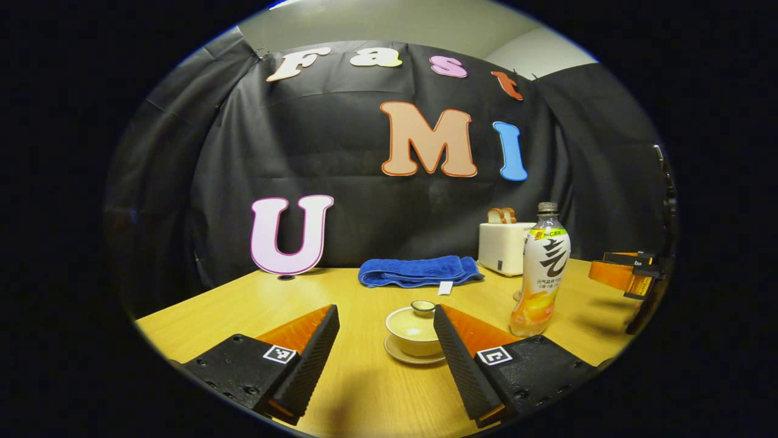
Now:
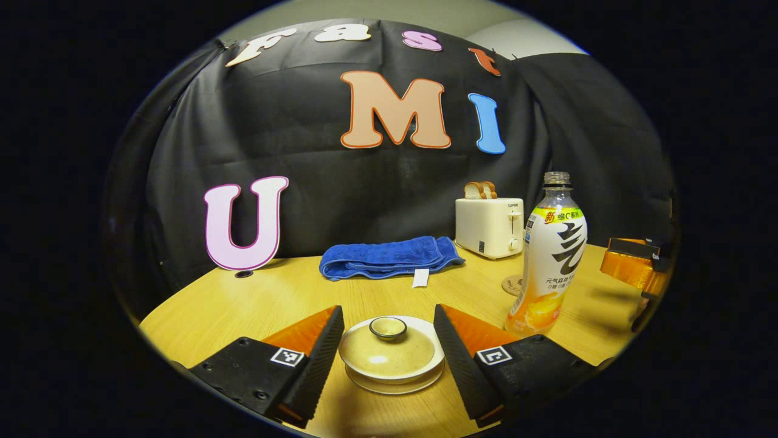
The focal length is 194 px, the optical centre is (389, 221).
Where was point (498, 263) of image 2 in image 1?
[512, 279]
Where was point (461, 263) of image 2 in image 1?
[480, 278]
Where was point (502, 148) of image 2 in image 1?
[524, 175]
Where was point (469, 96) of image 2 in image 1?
[494, 124]
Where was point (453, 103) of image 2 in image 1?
[479, 131]
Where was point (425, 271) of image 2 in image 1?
[449, 283]
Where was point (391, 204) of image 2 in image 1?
[423, 226]
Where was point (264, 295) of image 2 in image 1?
[308, 295]
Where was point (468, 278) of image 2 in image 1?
[486, 290]
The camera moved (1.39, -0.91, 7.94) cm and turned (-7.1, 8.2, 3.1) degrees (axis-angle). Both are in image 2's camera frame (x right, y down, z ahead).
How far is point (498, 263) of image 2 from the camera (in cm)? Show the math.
Same point in image 1: (512, 279)
Lens distortion: too large to triangulate
Estimated depth ≈ 42.5 cm
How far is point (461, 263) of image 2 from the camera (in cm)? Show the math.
Same point in image 1: (480, 278)
Lens distortion: too large to triangulate
Estimated depth ≈ 43.9 cm
